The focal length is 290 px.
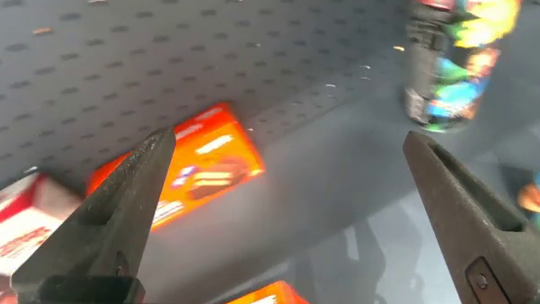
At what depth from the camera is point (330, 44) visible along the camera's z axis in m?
0.34

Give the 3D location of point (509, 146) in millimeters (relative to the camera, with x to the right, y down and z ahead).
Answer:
(246, -6, 305)

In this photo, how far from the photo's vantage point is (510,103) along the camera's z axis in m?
0.33

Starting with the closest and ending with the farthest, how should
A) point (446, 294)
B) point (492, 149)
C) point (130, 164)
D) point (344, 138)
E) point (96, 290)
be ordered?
point (96, 290)
point (130, 164)
point (446, 294)
point (492, 149)
point (344, 138)

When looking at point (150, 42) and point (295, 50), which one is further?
point (295, 50)

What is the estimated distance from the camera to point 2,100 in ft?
0.82

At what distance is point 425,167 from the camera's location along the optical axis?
10.5 cm

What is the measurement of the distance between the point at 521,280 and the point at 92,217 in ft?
0.34

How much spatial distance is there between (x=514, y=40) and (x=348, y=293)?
39.0 centimetres

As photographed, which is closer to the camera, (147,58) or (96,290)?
(96,290)

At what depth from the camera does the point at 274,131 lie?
0.40 m

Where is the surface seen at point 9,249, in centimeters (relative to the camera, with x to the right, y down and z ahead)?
(-26.2, 9.8, 29.1)

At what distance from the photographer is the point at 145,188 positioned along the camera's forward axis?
94mm

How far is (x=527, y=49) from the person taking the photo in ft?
1.23

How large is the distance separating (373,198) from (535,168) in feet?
0.49

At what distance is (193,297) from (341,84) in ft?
1.00

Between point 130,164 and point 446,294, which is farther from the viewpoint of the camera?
point 446,294

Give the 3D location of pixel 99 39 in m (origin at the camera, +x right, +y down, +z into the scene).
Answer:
(-0.146, -0.097, 0.251)

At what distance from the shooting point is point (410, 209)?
0.977 ft

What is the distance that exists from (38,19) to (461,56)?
0.35 meters

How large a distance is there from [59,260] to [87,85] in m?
0.26

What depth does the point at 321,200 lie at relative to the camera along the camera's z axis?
1.096 ft

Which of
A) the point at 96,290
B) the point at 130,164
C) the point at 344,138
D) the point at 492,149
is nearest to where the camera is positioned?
the point at 96,290
